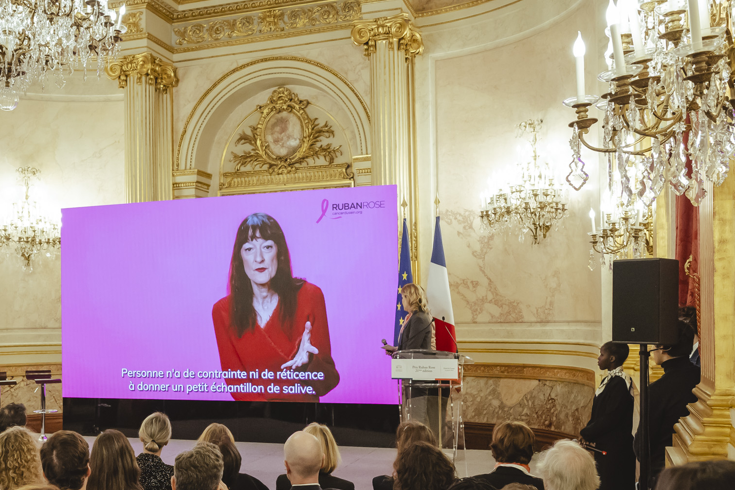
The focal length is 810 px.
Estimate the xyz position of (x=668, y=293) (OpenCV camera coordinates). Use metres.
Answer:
(1.23, 0.21, 3.59)

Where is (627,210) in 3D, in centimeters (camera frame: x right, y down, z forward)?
(186, -23, 630)

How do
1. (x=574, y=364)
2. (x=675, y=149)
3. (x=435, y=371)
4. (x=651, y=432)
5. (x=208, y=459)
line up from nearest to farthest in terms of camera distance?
(x=208, y=459)
(x=675, y=149)
(x=651, y=432)
(x=435, y=371)
(x=574, y=364)

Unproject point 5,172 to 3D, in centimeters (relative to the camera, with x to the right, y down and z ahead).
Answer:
(-493, -100, 1062)

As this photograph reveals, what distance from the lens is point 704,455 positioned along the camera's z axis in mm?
3610

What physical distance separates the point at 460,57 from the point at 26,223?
594 cm

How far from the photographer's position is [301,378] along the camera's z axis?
8412mm

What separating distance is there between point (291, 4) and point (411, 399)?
5828mm

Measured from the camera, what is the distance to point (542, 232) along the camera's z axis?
29.8ft

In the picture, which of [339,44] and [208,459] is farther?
[339,44]

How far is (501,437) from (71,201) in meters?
8.78

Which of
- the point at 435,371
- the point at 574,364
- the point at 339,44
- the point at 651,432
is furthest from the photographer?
the point at 339,44

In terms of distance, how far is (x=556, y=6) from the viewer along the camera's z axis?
890 centimetres

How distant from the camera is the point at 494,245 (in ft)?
31.1

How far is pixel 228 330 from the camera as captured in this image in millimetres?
8670

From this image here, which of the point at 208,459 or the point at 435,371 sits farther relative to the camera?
the point at 435,371

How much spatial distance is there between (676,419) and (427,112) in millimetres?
5929

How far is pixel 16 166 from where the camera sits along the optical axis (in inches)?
422

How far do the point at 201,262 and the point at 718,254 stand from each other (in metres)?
5.95

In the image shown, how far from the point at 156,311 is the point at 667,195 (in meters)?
5.35

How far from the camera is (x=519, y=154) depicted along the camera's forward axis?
9.24 m

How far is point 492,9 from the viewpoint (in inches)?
379

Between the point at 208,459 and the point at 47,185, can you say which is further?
the point at 47,185
